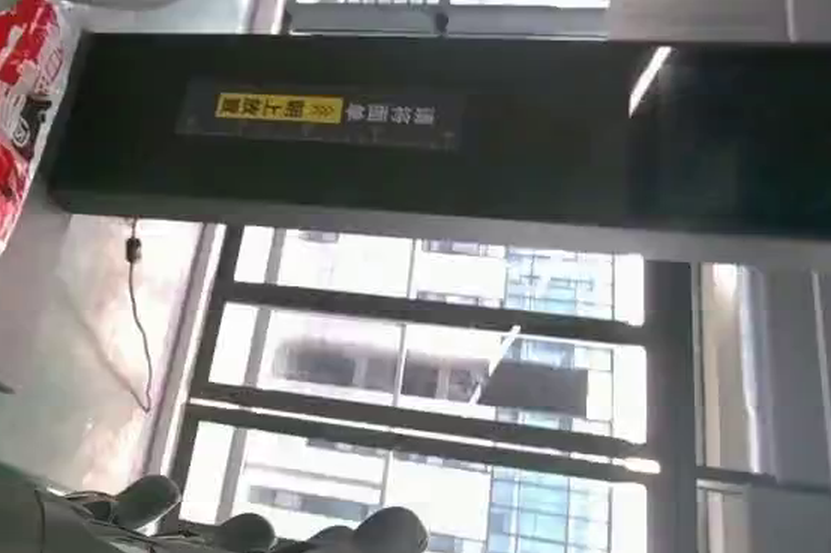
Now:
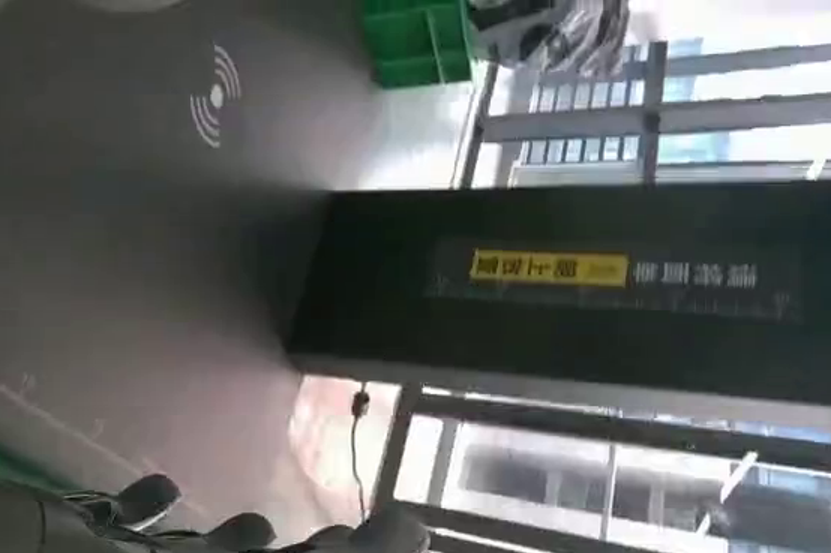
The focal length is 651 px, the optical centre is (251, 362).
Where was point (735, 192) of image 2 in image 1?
[426, 45]
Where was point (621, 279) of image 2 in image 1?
[337, 118]
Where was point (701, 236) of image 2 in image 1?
[398, 81]
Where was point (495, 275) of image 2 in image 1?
[236, 114]
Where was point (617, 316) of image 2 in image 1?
[331, 149]
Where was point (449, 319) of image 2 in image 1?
[196, 155]
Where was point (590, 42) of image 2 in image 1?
out of view
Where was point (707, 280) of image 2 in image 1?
[399, 119]
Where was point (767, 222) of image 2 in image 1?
[445, 70]
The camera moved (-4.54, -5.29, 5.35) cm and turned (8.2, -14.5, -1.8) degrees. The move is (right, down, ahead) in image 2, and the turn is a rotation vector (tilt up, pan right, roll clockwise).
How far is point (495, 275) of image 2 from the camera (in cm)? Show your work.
Same point in image 1: (236, 114)
Lens distortion: small
Corrected for the turn = (236, 114) rotated by (-8.2, 14.5, 1.8) degrees = (407, 213)
Shift in x = 407 - 495 = -88 px
Pixels from centre = 407 - 251 = 156 px
Depth = (focal length * move right - pixels from centre * move ahead) / shift = (651 * (-4.54) - 156 * 5.35) / (-88) = (-2955.54 - 834.6) / (-88) = -3790.14 / (-88) = 43.1 cm
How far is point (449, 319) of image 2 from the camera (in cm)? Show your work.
Same point in image 1: (196, 155)
Lens distortion: small
Corrected for the turn = (196, 155) rotated by (-8.2, 14.5, 1.8) degrees = (366, 253)
Shift in x = 366 - 449 = -83 px
Pixels from centre = 366 - 251 = 115 px
Depth = (focal length * move right - pixels from centre * move ahead) / shift = (651 * (-4.54) - 115 * 5.35) / (-83) = (-2955.54 - 615.25) / (-83) = -3570.79 / (-83) = 43.0 cm
